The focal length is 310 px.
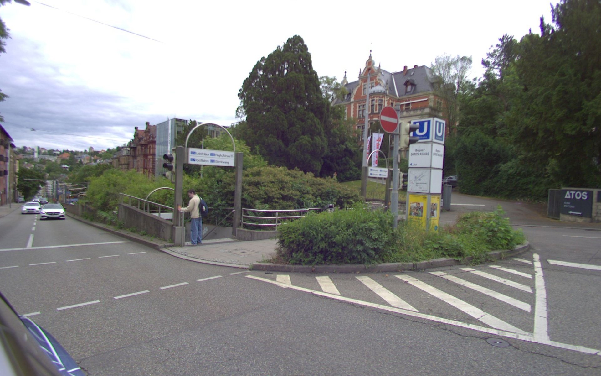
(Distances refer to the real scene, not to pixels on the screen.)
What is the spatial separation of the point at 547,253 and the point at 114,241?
544 inches

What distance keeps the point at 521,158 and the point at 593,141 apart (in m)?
20.3

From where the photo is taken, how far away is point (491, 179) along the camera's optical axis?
31722 mm

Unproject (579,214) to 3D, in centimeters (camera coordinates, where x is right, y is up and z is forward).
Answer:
(1701, -163, 1870)

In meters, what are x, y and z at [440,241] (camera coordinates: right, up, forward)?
(3.34, -1.21, 7.22)

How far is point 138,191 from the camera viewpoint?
1781 cm

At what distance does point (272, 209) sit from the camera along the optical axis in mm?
11621

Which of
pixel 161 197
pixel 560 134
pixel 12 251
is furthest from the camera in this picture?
pixel 560 134

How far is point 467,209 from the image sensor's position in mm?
12433

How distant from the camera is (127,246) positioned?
10306 mm

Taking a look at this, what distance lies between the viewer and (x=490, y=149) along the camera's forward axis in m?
30.8

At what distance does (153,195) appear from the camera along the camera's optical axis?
678 inches

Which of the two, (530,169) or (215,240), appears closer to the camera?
(215,240)

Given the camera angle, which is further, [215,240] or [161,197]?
[161,197]

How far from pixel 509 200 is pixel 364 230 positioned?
96.4 feet

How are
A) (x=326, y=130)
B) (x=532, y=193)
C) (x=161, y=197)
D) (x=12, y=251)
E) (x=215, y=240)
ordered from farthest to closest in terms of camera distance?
1. (x=326, y=130)
2. (x=532, y=193)
3. (x=161, y=197)
4. (x=215, y=240)
5. (x=12, y=251)

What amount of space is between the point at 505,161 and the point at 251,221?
30498 mm

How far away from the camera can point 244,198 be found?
11495mm

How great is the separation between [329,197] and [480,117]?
41869 millimetres

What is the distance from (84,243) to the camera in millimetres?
11346

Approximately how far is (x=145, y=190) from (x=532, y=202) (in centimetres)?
3064

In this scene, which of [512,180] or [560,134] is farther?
[512,180]

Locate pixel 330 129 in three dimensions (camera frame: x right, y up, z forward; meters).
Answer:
(5.02, 8.21, 45.94)
